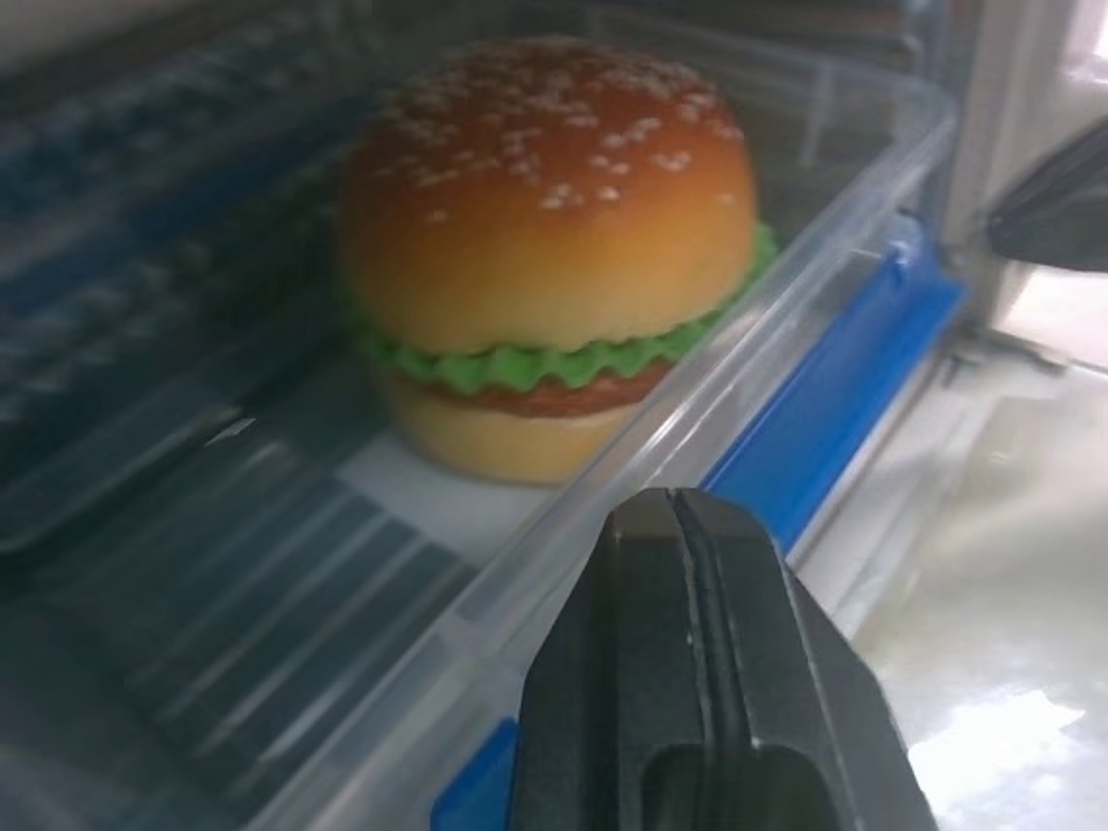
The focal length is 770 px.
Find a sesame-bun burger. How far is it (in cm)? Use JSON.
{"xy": [549, 204], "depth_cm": 16.2}
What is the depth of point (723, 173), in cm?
17.8
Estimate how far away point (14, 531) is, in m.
0.190
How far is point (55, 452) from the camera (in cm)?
19.9
